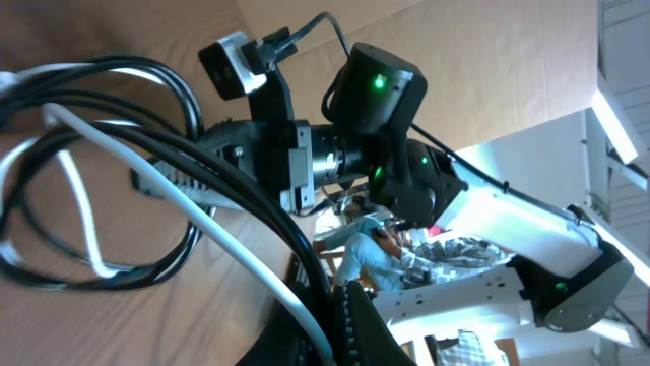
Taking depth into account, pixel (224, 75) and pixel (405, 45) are 69 cm apart.
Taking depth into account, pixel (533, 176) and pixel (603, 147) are 66 cm apart.
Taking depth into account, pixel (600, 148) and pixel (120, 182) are 408 cm apart.
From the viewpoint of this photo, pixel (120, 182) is 33 cm away.
